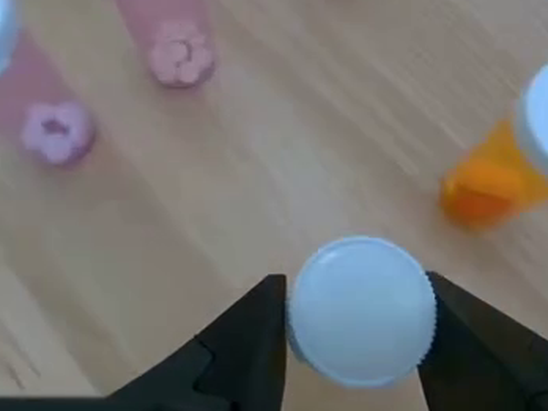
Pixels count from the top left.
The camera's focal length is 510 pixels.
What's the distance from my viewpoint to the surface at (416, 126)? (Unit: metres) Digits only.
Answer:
0.161
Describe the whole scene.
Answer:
The view looks down on a light wood-grain surface, with black gripper fingers closed around something topped by a round white lid. A translucent orange container with a white cap lies at the right. At the upper left are two pink items with flower-shaped ends, and part of a pale round object shows at the left edge.
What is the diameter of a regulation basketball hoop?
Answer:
A regulation basketball hoop is 18 inches (about 46 cm) in diameter.
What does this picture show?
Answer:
A black gripper holds an object with a round white cap above a wooden surface, with an orange container and pink items nearby.
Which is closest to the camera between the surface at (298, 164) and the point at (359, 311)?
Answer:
point at (359, 311)
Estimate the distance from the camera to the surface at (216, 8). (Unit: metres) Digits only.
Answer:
0.170
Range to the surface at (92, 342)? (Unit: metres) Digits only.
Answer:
0.148
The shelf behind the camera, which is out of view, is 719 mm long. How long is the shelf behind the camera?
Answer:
The shelf is 719 mm long.
